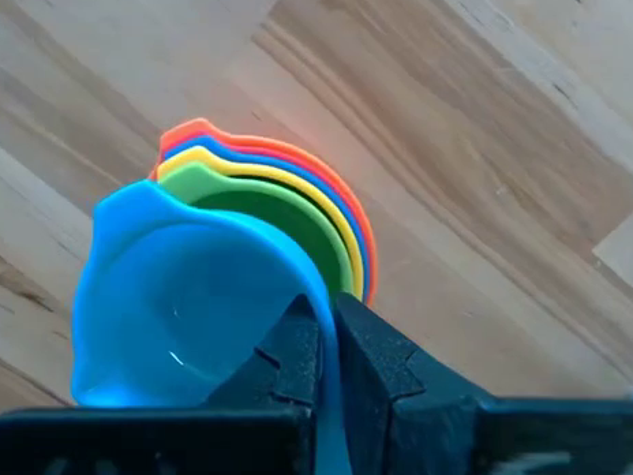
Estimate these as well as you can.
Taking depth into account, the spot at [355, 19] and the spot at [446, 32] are 0.04 m apart.
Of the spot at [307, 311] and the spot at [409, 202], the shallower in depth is the spot at [307, 311].
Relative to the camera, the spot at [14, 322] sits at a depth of 0.21 m.
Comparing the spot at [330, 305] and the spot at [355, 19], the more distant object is the spot at [355, 19].
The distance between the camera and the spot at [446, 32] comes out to 0.18 m.
